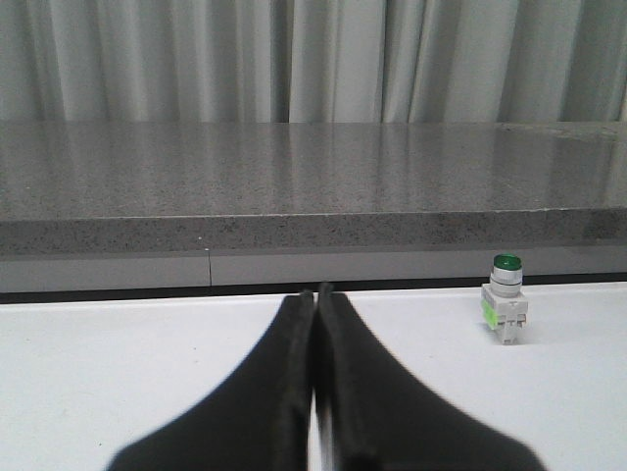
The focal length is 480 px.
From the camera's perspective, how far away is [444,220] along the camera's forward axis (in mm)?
525

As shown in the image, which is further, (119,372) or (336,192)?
(336,192)

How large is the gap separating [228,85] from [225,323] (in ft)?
2.516

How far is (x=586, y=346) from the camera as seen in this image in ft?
1.486

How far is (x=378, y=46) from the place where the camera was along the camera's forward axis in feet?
3.553

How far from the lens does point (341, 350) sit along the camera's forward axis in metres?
0.088

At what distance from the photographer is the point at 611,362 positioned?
1.412 ft

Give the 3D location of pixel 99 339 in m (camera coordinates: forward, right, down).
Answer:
(0.459, -0.204, 0.119)

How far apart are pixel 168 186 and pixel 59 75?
63.7cm

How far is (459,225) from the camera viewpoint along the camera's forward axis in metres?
0.529

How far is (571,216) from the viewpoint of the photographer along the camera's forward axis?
538 mm

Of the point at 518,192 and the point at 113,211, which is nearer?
the point at 113,211

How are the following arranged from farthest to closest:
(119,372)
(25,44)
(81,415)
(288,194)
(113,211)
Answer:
(25,44)
(288,194)
(113,211)
(119,372)
(81,415)

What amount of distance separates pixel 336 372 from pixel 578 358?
436mm

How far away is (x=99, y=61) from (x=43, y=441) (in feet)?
3.072

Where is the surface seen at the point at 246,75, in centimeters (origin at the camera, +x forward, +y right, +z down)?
(111.3, -15.7, -32.0)

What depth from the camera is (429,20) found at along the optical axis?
107.5 centimetres

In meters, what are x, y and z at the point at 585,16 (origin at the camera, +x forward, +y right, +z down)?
(1.149, 0.643, -0.468)

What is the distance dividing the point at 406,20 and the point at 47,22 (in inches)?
30.24

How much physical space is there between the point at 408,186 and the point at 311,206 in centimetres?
15.1

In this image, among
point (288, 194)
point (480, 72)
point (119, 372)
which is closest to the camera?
point (119, 372)

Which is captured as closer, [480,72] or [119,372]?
[119,372]

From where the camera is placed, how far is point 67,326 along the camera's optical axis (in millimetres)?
478
